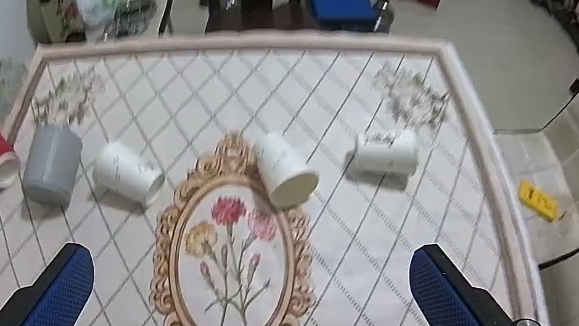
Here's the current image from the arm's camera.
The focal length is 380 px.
Query: I'm curious how wide the lettered white cup at (x=290, y=179) is.
Result: 6.0cm
Query: What's the depth to the grey cup at (x=53, y=157)?
Result: 50.2cm
Query: What is the longest dimension of the lettered white cup at (x=290, y=179)?
Result: 10.7cm
